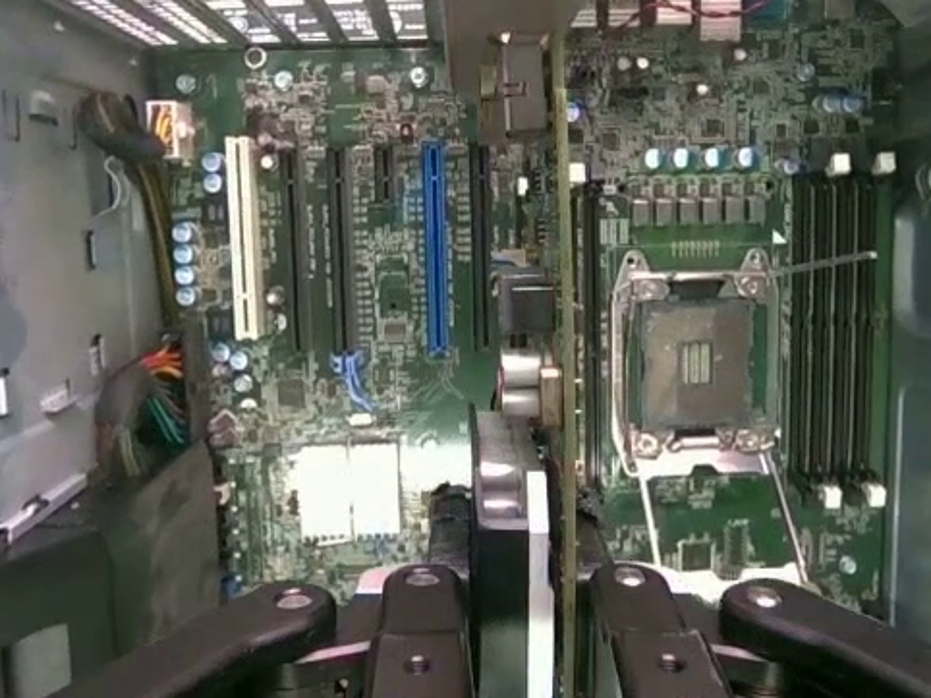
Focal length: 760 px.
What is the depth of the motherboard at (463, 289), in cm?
33.8
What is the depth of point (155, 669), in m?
0.08
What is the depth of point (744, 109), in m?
0.33
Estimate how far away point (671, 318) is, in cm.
33.9
